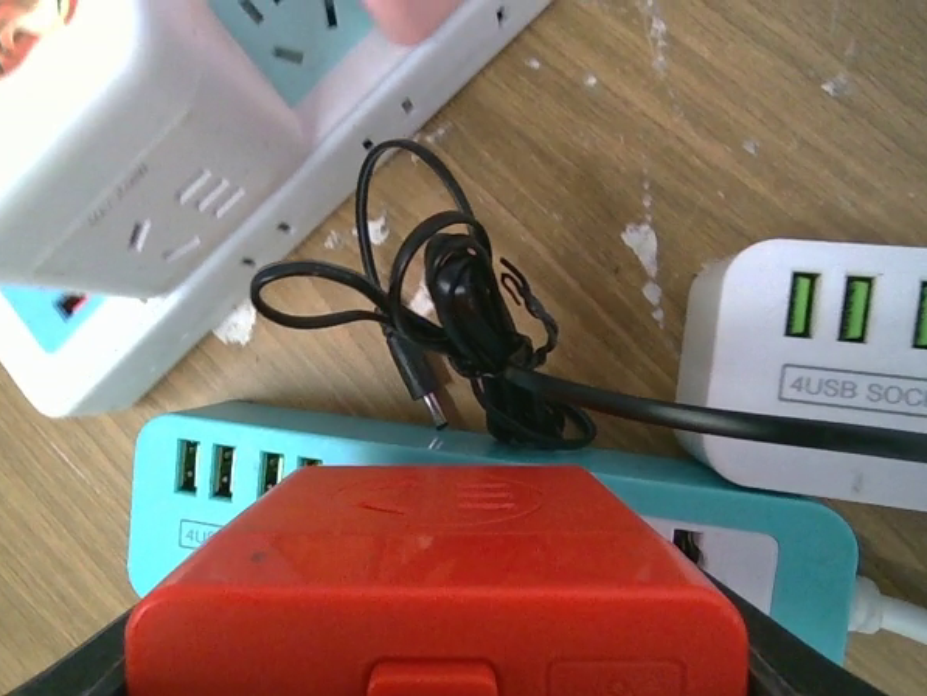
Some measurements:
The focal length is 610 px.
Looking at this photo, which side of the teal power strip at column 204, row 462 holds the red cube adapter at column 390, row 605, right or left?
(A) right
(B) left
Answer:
(A) right
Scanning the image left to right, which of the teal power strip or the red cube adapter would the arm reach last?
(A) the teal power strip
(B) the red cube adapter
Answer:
(B) the red cube adapter
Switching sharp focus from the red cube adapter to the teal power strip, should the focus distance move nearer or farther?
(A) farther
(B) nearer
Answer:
(A) farther
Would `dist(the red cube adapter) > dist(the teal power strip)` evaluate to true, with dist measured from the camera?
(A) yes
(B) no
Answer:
(B) no
